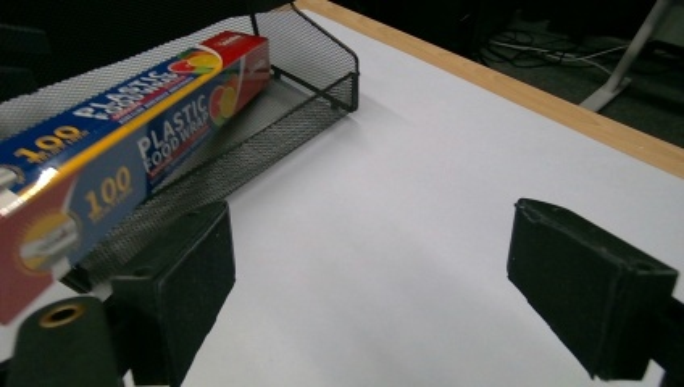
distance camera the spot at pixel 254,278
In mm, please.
274 millimetres
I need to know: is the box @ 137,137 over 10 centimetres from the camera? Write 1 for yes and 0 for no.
1
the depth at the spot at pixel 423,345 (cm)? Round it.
24 centimetres
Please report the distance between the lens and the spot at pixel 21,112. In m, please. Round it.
0.42 metres
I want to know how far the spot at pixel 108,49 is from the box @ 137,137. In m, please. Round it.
0.38 metres
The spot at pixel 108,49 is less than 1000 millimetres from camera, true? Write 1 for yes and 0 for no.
1
